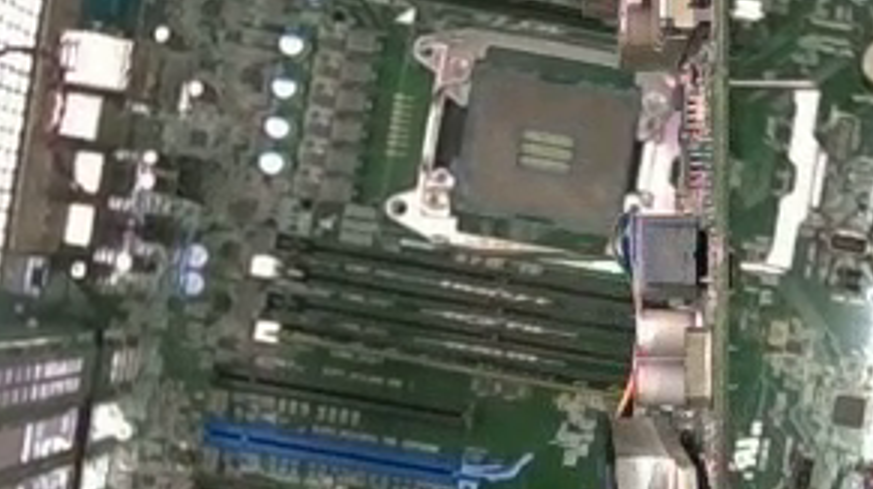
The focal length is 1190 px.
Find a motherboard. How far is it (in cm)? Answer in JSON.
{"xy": [361, 157], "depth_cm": 41.1}
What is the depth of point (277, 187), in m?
0.411
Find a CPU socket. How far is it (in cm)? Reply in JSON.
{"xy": [547, 136], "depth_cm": 41.2}
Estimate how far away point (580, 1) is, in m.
0.411
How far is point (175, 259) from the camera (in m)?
0.409
